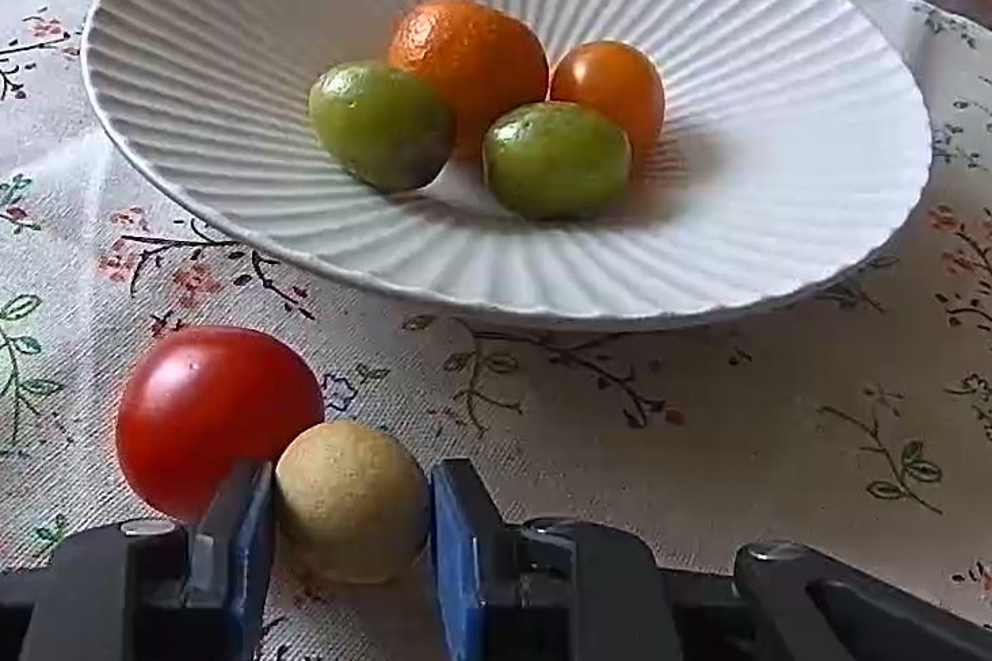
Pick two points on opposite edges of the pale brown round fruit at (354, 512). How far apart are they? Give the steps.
Physical size ≈ 2.3 cm
Edges: (343, 420), (364, 585)
Apparent size = √((364 − 343)² + (585 − 420)²) = 166 px
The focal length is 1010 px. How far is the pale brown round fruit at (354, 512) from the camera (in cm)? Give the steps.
Depth = focal length × physical size / apparent size = 1010 × 2.3 / 166 = 14.0 cm
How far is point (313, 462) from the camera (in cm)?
13.4
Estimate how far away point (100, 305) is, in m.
0.218
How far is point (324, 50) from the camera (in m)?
0.274
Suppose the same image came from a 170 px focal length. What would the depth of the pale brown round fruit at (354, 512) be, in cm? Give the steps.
Depth = focal length × physical size / apparent size = 170 × 2.3 / 166 = 2.4 cm
